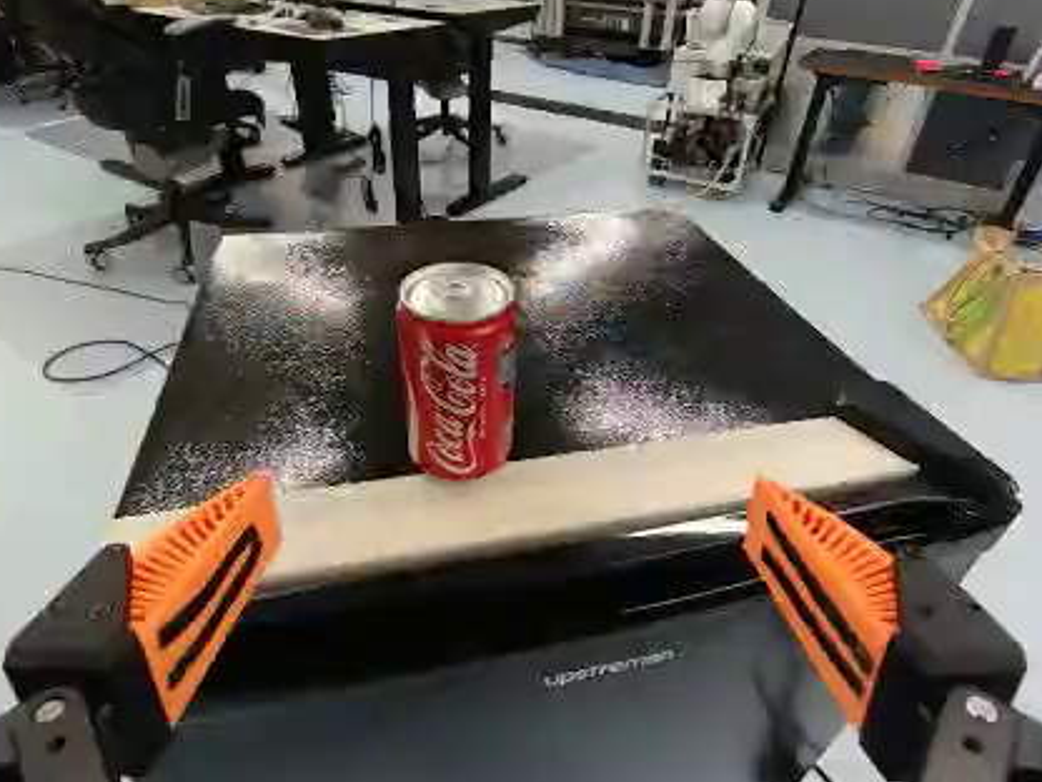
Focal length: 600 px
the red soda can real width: 5 cm
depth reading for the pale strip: 31 cm
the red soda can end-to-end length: 11 cm
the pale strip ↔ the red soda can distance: 9 cm
